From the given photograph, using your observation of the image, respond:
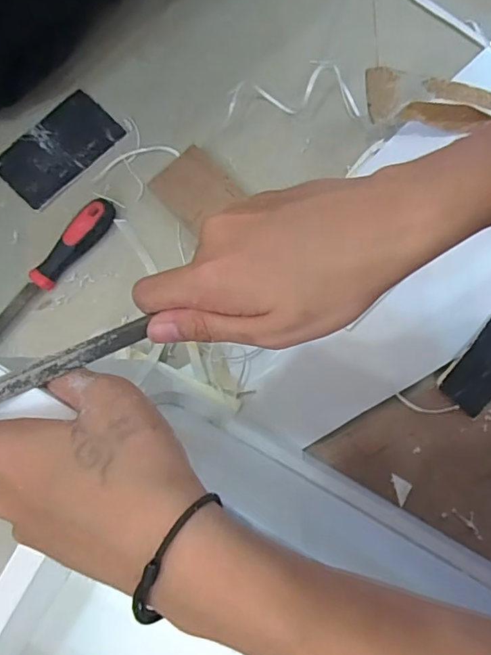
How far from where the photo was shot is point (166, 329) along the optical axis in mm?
236

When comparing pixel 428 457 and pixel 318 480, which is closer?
pixel 318 480

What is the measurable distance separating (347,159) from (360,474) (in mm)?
328

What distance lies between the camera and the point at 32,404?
23.1cm

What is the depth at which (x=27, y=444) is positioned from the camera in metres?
0.200

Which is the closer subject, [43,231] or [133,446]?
[133,446]

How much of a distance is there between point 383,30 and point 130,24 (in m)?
0.279

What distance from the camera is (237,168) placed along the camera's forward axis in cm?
53.0

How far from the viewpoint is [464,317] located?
0.488 metres

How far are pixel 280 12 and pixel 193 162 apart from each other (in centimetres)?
20.9

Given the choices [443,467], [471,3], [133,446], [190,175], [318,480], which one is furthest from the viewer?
[471,3]

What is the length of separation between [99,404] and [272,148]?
40.5cm

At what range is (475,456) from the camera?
0.452 m

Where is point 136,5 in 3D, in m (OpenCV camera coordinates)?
(-0.119, -0.353, 0.552)

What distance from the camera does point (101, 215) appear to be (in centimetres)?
50.3

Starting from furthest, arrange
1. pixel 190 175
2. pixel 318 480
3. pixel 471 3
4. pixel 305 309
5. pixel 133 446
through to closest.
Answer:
pixel 471 3
pixel 190 175
pixel 318 480
pixel 305 309
pixel 133 446

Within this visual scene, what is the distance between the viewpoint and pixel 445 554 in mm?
394

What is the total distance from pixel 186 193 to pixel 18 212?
17.6 centimetres

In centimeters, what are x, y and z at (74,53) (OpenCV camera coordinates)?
(-18.3, -29.4, 54.5)

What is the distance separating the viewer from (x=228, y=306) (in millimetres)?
222

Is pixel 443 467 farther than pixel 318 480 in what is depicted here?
Yes

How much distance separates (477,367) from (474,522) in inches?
5.68

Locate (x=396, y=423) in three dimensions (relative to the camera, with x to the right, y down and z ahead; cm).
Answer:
(14.5, 9.2, 46.0)
